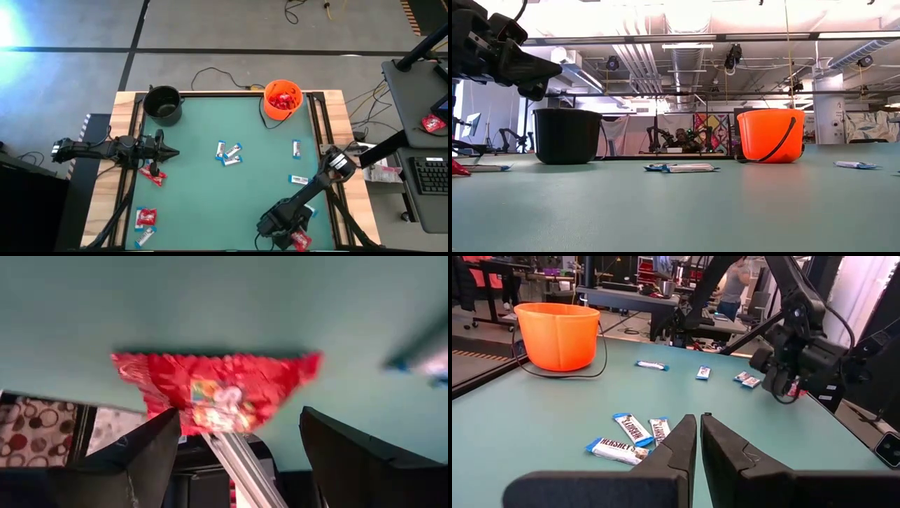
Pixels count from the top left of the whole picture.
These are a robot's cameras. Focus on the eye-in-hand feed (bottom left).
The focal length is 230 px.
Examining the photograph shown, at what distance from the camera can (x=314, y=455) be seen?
0.304 ft

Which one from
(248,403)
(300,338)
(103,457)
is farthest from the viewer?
(248,403)

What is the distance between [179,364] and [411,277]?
84mm

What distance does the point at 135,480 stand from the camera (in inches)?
2.40

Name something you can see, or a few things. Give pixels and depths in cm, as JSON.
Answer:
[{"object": "packet", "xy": [223, 394], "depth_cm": 10.8}]

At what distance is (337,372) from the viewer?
0.351 ft

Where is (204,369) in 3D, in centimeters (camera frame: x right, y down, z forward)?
(-0.8, -0.6, 10.1)

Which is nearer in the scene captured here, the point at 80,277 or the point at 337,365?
the point at 80,277

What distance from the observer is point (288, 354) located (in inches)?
3.84

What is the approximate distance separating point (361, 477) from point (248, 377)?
0.183ft

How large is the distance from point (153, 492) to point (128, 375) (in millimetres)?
53

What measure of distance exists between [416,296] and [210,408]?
8.8 centimetres

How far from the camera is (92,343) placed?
93mm

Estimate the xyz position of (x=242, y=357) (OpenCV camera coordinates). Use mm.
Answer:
(8, -11, 98)

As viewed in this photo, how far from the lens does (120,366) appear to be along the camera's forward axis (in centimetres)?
10.1

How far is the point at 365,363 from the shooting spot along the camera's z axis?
10.0cm

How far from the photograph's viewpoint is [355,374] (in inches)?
4.26
